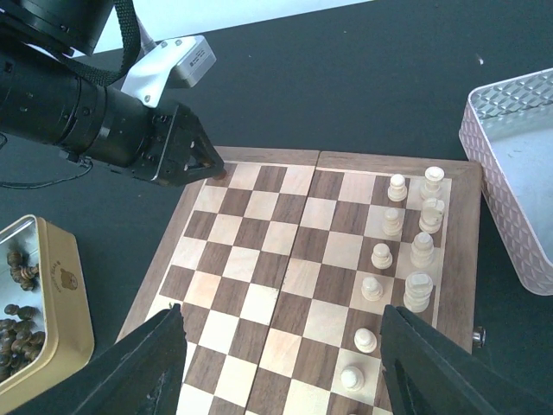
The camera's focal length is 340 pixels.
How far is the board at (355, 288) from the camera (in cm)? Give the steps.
Real size ≈ 28.7 cm
Opposite edges: (146, 276), (474, 295)
Size in pixels = √((474 − 146)² + (295 − 276)²) = 329 px
Distance from the camera = focal length × real size ÷ size in pixels = 340 × 28.7 ÷ 329 = 29.7 cm
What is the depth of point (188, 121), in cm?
27.6
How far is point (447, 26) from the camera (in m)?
0.406
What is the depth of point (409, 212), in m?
0.284
